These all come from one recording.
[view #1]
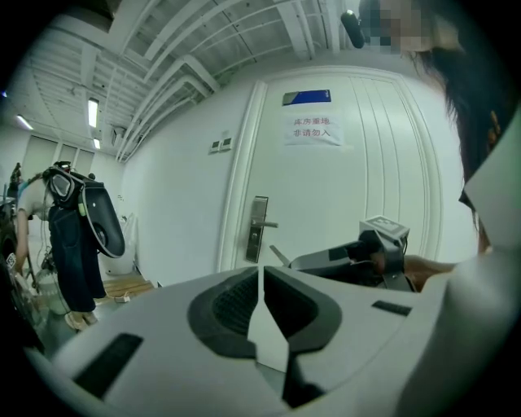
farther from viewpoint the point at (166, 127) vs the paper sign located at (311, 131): The point at (166, 127)
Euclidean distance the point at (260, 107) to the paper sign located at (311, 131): 39 centimetres
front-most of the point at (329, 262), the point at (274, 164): The point at (329, 262)
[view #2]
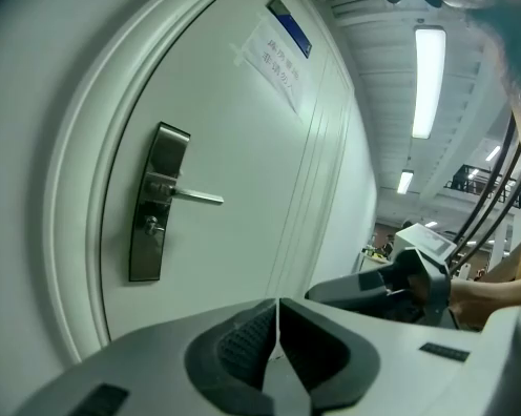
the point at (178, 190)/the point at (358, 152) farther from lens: The point at (358, 152)
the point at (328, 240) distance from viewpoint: 107 centimetres
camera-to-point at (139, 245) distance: 27 centimetres
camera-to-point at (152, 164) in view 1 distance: 133 centimetres
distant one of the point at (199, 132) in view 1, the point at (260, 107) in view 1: The point at (199, 132) in view 1
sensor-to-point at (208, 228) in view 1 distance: 72 centimetres
